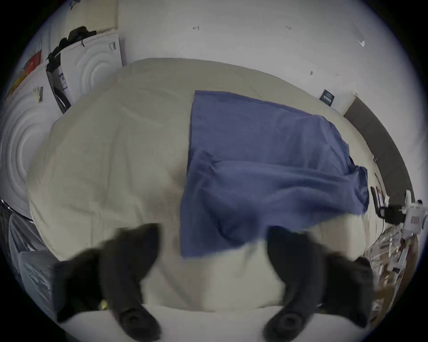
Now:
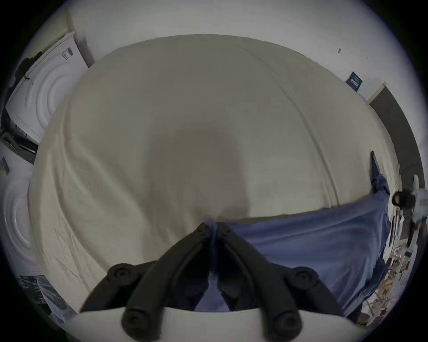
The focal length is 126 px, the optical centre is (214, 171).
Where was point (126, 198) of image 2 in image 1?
[183, 102]
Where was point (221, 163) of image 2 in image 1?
[224, 100]
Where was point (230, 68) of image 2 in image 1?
[229, 79]
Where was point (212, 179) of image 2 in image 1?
[221, 102]
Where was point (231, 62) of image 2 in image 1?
[229, 77]
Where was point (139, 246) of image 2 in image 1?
[186, 114]
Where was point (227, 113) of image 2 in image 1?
[227, 90]
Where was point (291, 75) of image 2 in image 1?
[263, 85]
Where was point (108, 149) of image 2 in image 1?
[171, 91]
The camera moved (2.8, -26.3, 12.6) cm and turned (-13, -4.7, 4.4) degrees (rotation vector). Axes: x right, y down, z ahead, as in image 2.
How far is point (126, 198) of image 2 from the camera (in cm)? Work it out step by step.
In image 1: (183, 102)
Lens distortion: too large to triangulate
Depth ≈ 12.0 cm
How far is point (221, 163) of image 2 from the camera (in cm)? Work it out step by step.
In image 1: (224, 100)
Lens distortion: too large to triangulate
Depth ≈ 13.9 cm
